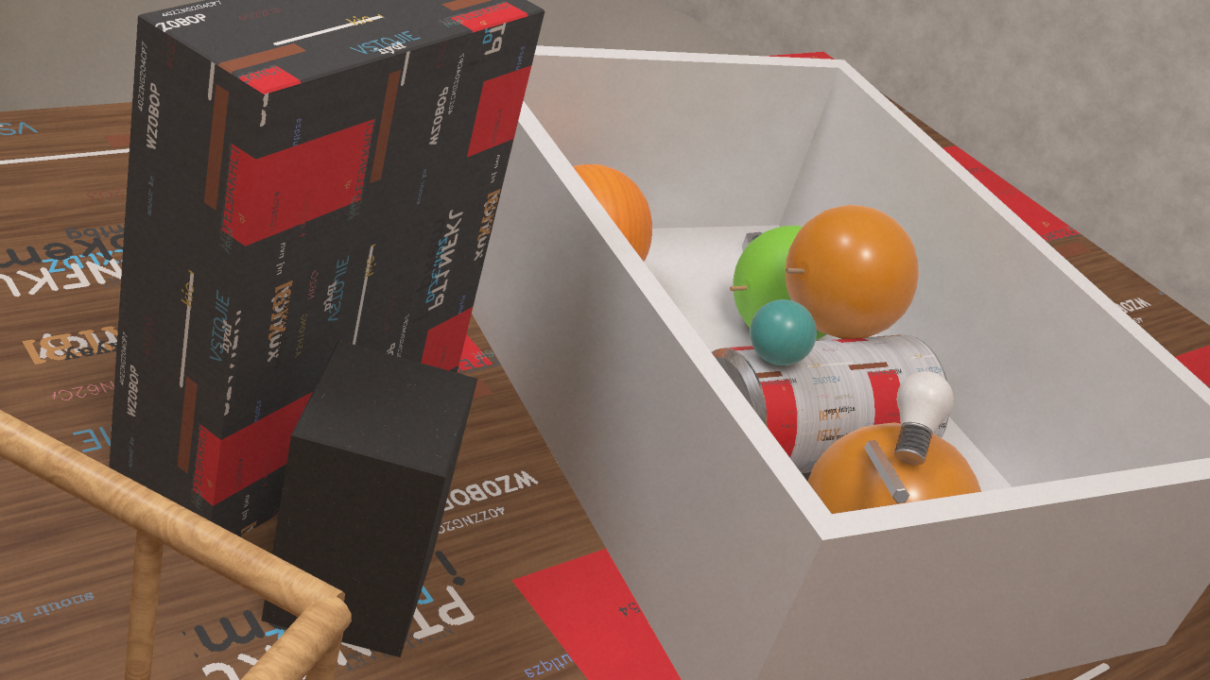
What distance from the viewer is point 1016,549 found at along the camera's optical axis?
55.3cm

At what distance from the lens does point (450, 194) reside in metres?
0.576

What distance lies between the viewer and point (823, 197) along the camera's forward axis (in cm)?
87.8

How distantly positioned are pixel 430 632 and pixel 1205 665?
1.255 ft

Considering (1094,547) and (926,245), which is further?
(926,245)

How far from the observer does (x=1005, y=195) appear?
1.062 m

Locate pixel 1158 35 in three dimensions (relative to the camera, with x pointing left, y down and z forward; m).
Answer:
(-1.138, -0.627, 2.837)

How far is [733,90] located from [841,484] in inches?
12.24

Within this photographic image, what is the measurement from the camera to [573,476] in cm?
65.9

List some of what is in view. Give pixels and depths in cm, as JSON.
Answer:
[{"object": "ball", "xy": [783, 332], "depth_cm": 64.3}]

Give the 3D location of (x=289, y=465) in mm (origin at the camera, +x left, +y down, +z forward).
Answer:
(115, 46, 501)

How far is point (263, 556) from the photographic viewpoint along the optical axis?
0.321 meters

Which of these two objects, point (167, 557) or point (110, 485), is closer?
point (110, 485)

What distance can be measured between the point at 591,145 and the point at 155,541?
0.519 m

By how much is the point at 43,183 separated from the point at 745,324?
1.314 feet

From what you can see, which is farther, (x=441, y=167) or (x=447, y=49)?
(x=441, y=167)

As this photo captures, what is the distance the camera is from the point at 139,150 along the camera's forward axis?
495 millimetres

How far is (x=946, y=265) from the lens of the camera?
0.782 m
